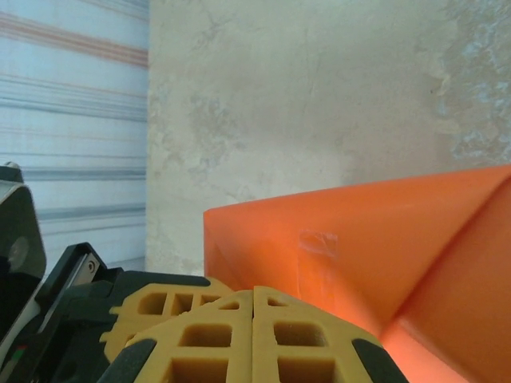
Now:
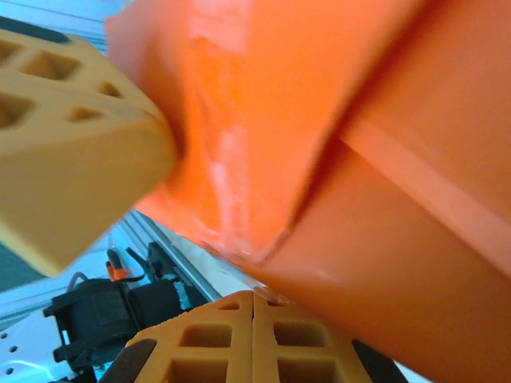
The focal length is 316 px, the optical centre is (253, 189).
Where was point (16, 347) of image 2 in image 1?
out of view
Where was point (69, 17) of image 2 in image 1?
[105, 158]
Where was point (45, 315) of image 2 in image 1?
out of view
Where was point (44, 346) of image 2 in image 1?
out of view
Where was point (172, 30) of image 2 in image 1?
[281, 246]
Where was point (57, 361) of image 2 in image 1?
out of view
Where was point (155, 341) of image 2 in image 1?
on the gripper
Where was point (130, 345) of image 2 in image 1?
on the gripper
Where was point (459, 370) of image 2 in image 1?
out of view
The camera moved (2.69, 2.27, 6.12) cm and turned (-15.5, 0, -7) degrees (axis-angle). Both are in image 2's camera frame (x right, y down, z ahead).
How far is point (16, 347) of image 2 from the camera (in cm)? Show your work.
Match in image 1: out of view, so can't triangulate
Depth ≈ 30.0 cm
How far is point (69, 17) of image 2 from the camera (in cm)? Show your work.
Match in image 1: (105, 158)
Lens distortion: small
Corrected for the turn = (105, 158) rotated by (15.5, 0, 7) degrees = (105, 47)
Disparity in x = 105 − 69 = 36 px
Pixels from centre = 105 − 253 = -148 px
Depth = (focal length × move right − pixels from centre × move ahead) ÷ disparity = (316 × 2.69 − (-148) × 6.12) ÷ 36 = (850.04 − (-905.76)) ÷ 36 = 1755.8 ÷ 36 = 48.8 cm
